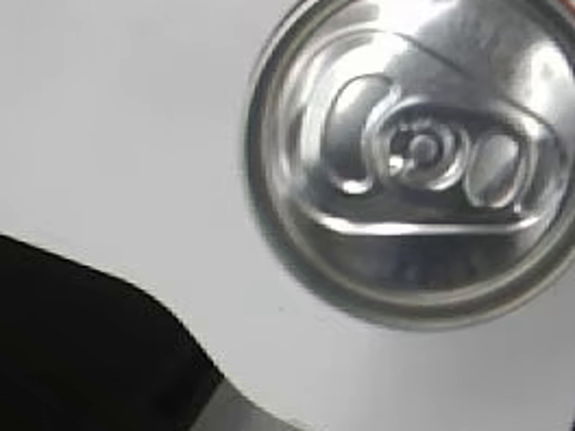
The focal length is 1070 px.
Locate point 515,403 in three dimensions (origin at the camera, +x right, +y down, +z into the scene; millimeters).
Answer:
(63, 52, 294)

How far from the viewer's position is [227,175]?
29.1cm

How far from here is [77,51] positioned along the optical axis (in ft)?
0.940

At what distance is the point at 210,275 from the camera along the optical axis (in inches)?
11.78

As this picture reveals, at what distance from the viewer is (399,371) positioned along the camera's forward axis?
29.8 cm

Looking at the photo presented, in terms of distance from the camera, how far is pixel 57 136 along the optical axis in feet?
0.963

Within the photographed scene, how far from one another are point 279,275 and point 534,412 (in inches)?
3.13

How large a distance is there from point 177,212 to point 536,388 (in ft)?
0.360

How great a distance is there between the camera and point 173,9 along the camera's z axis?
0.279 metres

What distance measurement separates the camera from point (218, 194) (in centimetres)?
29.3

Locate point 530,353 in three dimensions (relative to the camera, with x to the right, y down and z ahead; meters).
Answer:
(0.066, 0.038, 0.289)

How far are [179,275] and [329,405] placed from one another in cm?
5.7

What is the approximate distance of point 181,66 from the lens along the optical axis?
0.928 feet

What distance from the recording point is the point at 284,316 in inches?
11.78

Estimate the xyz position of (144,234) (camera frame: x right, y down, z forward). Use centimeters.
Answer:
(-4.0, 0.5, 29.8)

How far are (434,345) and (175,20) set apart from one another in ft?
0.368
